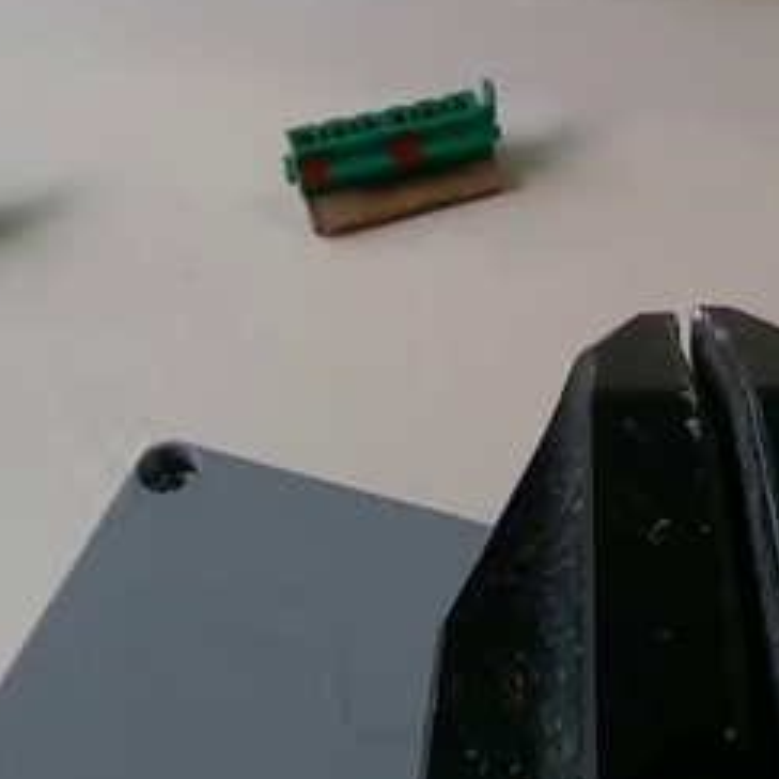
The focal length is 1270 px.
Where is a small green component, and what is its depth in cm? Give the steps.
Pixel: (402, 142)
Edges: (287, 168), (496, 117)
Apparent size = √((496 − 287)² + (168 − 117)²) = 215 px
Real size ≈ 4.8 cm
Depth = focal length × real size ÷ apparent size = 1270 × 4.8 ÷ 215 = 28.4 cm
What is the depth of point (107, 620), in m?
0.157
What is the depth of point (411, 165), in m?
0.286
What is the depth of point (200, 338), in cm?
26.2
